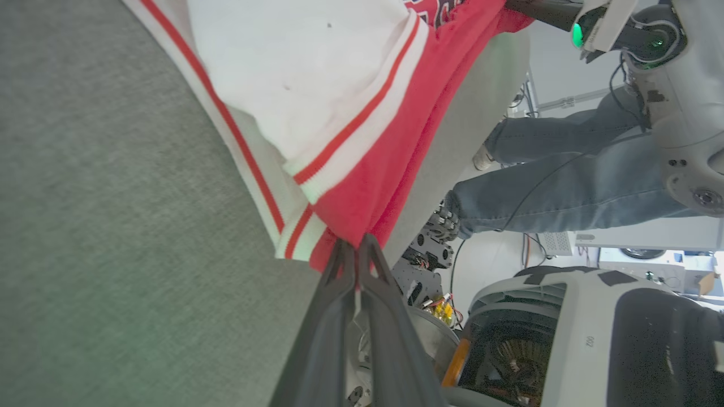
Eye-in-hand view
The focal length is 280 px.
**For the spot at pixel (280, 253) and the spot at pixel (126, 224), which is farther from the camera?**
spot at pixel (280, 253)

**How far is the spot at pixel (201, 120) from where the picture was taken, in inches? Digits only.**
4.5

**Distance from the spot at pixel (280, 253) to the spot at pixel (160, 64), in inches? Digits only.**
3.8

**depth of the spot at pixel (160, 64)
(Unit: inches) Digits only.**
4.1

**What depth does the camera see the spot at pixel (103, 265) at, in inches? Digits only.**
3.8

